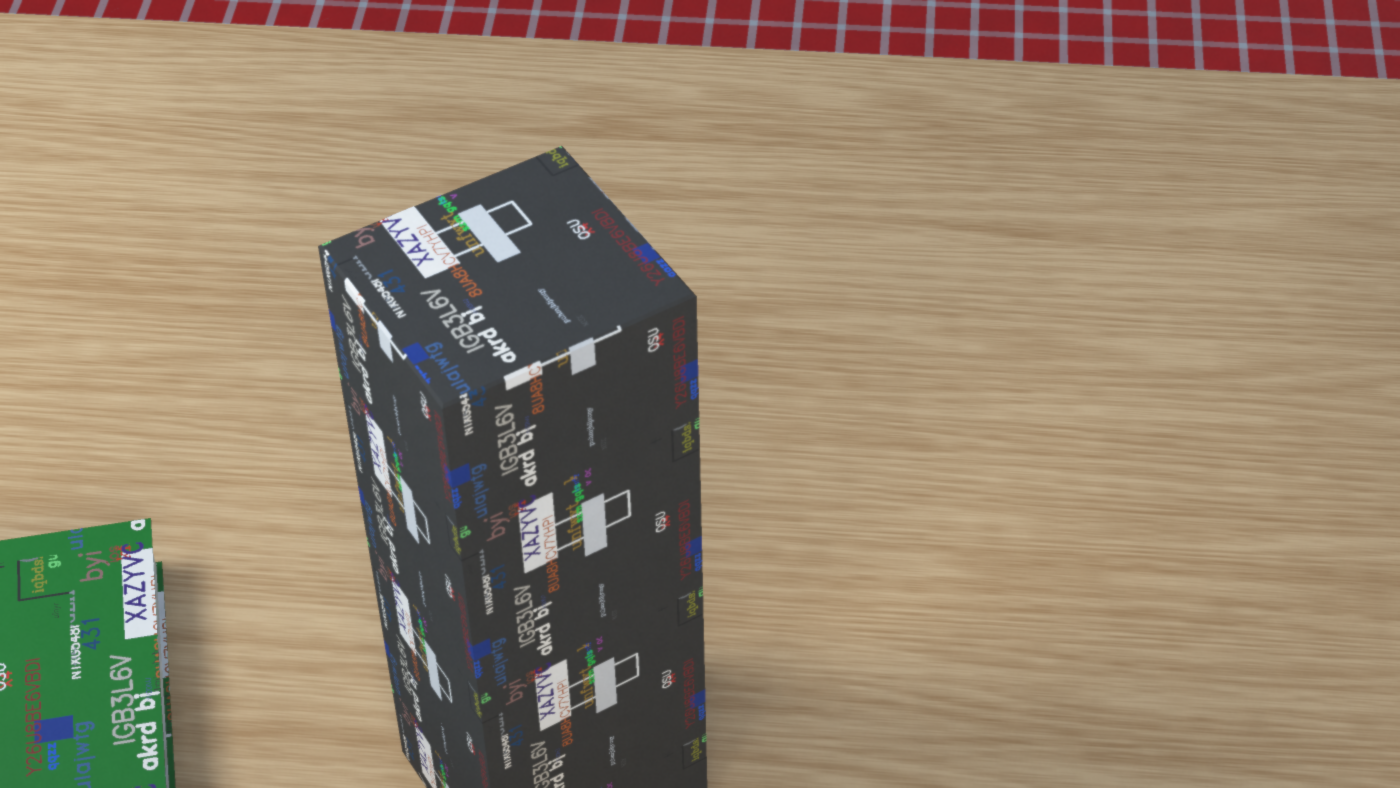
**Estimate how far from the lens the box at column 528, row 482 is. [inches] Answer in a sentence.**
I'd say 26.1 inches.

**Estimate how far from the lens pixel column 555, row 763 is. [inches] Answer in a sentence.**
I'd say 29.7 inches.

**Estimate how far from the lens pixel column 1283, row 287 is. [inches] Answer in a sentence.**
I'd say 38.2 inches.

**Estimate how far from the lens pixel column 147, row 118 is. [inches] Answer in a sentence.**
I'd say 41.3 inches.

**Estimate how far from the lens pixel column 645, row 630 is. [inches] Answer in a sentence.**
I'd say 28.9 inches.

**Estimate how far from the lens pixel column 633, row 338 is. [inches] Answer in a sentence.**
I'd say 25.6 inches.

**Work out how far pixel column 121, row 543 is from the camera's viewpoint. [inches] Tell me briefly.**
Somewhere near 33.9 inches.

